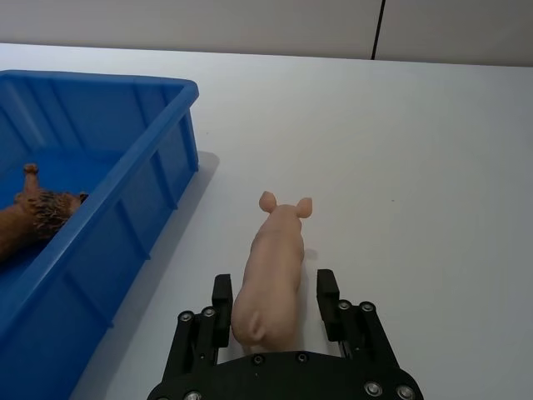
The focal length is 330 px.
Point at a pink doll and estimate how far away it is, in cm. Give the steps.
Position in the image: (271, 276)
Edge pixels: (245, 270), (301, 277)
Size in pixels = sqrt((301 - 245)^2 + (277 - 270)^2) = 56 px
Real size: about 2.8 cm
Distance = focal length * real size / size in pixels = 330 * 2.8 / 56 = 16.5 cm
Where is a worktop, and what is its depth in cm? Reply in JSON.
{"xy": [416, 150], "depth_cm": 30.4}
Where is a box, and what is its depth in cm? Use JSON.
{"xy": [126, 226], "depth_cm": 18.5}
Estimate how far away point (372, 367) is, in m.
0.106
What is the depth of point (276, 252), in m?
0.168
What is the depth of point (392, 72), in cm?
42.0
